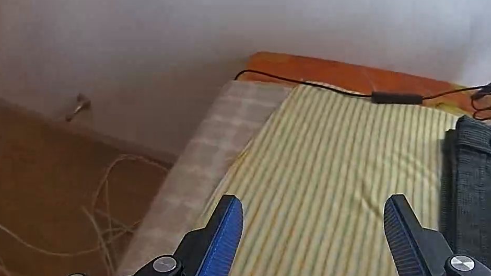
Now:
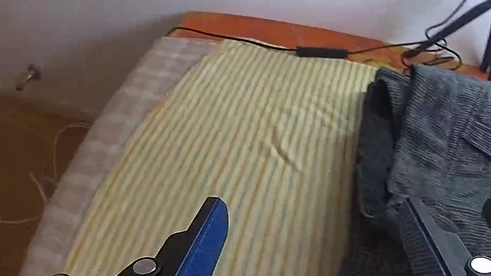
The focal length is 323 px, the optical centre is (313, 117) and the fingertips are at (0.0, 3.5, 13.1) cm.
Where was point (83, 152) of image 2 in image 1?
[161, 204]
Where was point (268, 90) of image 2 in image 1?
[351, 141]
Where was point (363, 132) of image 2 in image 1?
[445, 181]
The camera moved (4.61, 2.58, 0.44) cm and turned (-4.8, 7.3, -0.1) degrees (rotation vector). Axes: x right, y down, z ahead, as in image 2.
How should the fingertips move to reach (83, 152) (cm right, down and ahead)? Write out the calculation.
Match in image 1: (161, 204)
Lens distortion: too large to triangulate
Depth ≈ 25.4 cm
Right of the camera ≈ -22.5 cm
Down from the camera ≈ 3.4 cm
Offset = (right, down, depth) − fingertips = (-22.5, 3.4, 25.4) − (0.0, 3.5, 13.1) = (-22.5, -0.1, 12.3) cm
Is that point where the fingertips would close? no
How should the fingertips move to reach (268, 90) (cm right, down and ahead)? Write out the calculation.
Match in image 1: (351, 141)
Lens distortion: small
With the camera's turn undone = (351, 141) rotated by (4.8, -7.3, 0.1) degrees = (310, 114)
Shift in x = 310 − 268 = 42 px
Pixels from centre = 310 − 313 = -3 px
Depth = (focal length × move right − pixels from centre × move ahead) ÷ shift = (323 × 4.61 − (-3) × 0.44) ÷ 42 = (1489.03 − (-1.32)) ÷ 42 = 1490.35 ÷ 42 = 35.5 cm
Right of the camera ≈ -5.1 cm
Down from the camera ≈ -3.0 cm
Offset = (right, down, depth) − fingertips = (-5.1, -3.0, 35.5) − (0.0, 3.5, 13.1) = (-5.1, -6.5, 22.4) cm
Is that point where the fingertips would close? no
